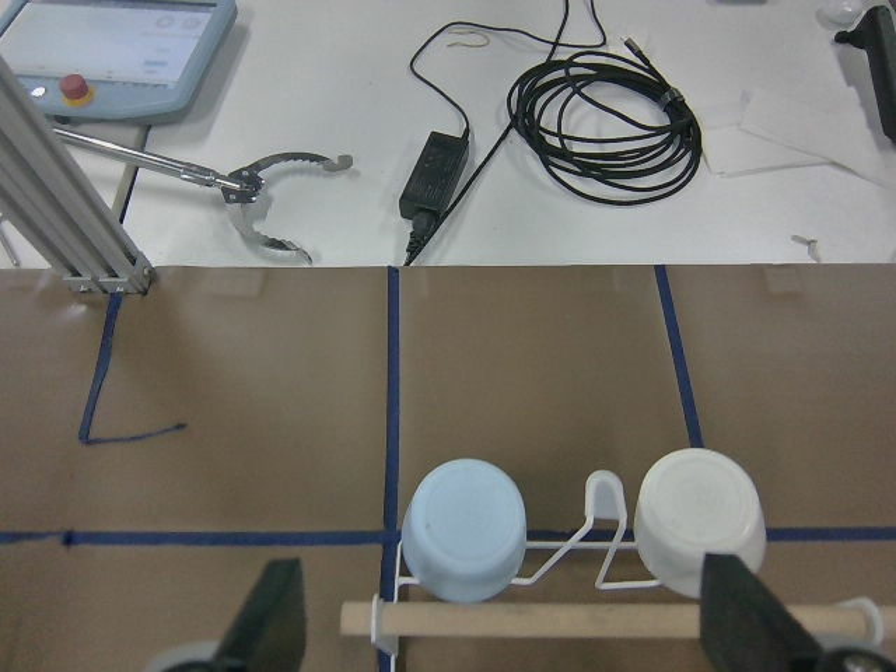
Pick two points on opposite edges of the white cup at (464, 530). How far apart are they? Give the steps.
Actual size ≈ 6.2 cm
Edges: (402, 530), (525, 530)
Apparent size = 525 − 402 = 123 px
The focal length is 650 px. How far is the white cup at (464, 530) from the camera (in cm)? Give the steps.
Depth = focal length × actual size / apparent size = 650 × 6.2 / 123 = 32.8 cm
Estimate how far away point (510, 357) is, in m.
0.54
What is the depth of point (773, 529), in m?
0.47
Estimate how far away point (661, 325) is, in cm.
55.7
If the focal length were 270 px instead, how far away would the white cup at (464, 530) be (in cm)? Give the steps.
Depth = focal length × actual size / apparent size = 270 × 6.2 / 123 = 13.6 cm
